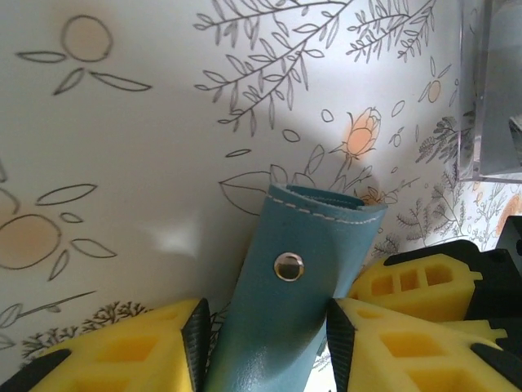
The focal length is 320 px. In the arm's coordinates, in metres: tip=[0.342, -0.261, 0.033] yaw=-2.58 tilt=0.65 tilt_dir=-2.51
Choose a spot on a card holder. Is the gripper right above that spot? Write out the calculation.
Card holder: at (285, 302)
Going straight down, the gripper lands at: (269, 312)
Offset right in the image ≈ 0.002 m
Offset up in the image ≈ 0.007 m
Image right, in the arm's axes = (cos(yaw), sin(yaw)) = (cos(-2.58), sin(-2.58)) = (-0.846, -0.533)
Image up, in the arm's axes = (-sin(yaw), cos(yaw)) = (0.533, -0.846)
Move = offset right × image right + offset up × image up = 0.002 × (-0.846, -0.533) + 0.007 × (0.533, -0.846) = (0.002, -0.007) m
Target = tip + move = (0.342, -0.261) + (0.002, -0.007) = (0.344, -0.268) m
Distance to move = √(0.002² + (-0.007)²) = 0.007 m
Lined up (within 0.02 m)? 0.007 < 0.02, so yes
